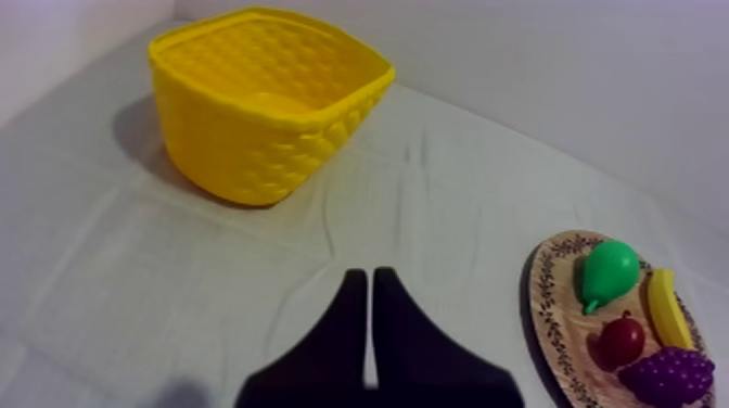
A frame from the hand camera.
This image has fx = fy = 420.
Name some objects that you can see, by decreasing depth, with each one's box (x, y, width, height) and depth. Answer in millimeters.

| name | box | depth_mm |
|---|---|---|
| yellow plastic basket | [149, 8, 246, 197] | 485 |
| green toy pear | [581, 241, 59, 74] | 408 |
| yellow toy banana | [648, 269, 46, 80] | 406 |
| brown patterned plate | [528, 231, 177, 177] | 372 |
| red toy apple | [599, 310, 46, 57] | 351 |
| purple grape bunch | [618, 347, 97, 61] | 322 |

